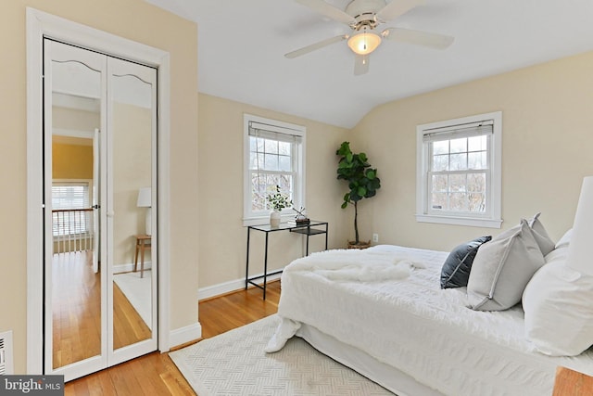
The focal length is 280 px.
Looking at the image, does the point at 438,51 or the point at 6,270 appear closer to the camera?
the point at 6,270

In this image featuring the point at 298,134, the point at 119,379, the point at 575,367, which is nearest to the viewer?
the point at 575,367

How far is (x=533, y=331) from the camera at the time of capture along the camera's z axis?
120 cm

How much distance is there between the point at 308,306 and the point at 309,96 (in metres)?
2.71

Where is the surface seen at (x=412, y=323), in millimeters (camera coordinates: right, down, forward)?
(630, 677, 1528)

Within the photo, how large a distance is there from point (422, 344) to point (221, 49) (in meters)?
2.84

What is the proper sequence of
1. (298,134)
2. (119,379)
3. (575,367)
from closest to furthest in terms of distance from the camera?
(575,367) < (119,379) < (298,134)

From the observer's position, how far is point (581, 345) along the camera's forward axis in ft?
3.65

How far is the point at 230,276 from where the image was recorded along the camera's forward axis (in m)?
3.38

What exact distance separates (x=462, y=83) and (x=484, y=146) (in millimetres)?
812

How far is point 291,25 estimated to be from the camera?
95.7 inches

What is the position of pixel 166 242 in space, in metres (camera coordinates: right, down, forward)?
(-0.98, 0.34, 2.13)

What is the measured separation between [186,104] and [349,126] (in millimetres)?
3026

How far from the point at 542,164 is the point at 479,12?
173cm

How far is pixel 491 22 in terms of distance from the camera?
94.2 inches

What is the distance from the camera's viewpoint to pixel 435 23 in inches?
94.3

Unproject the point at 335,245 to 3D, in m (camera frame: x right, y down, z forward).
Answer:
(0.66, 0.79, 4.70)

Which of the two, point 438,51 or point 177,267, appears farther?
point 438,51

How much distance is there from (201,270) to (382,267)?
79.0 inches

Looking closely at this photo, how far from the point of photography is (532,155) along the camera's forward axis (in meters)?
3.02

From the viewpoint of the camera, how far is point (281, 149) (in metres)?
4.01

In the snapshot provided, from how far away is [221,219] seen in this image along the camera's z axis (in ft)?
10.8

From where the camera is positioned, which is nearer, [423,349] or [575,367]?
[575,367]
